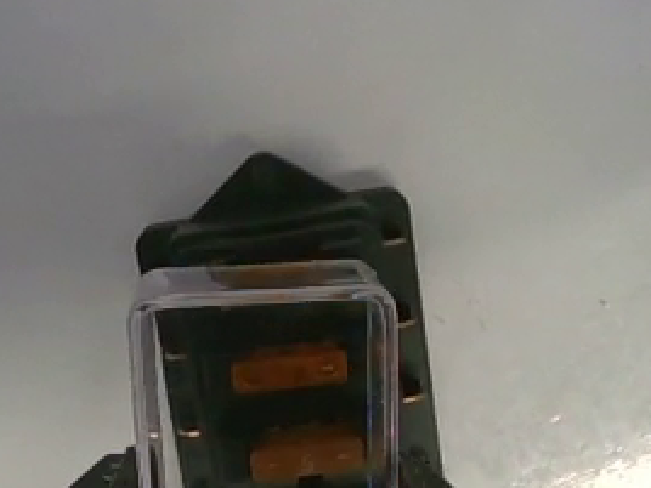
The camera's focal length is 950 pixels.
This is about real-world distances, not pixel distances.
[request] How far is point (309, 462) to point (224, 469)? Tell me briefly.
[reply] I'd say 0.6 in.
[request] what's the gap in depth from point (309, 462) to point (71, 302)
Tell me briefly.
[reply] About 1.3 in.
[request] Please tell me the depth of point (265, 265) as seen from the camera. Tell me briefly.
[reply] The depth is 6.5 in.
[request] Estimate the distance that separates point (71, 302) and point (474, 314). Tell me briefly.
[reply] I'd say 3.1 in.
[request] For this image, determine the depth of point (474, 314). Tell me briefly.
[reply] It's about 7.5 in away.
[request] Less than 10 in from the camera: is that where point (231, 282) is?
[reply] Yes
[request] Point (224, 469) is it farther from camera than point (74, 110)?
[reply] No
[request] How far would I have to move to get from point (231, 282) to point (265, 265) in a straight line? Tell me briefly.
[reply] Estimated: 0.4 in.
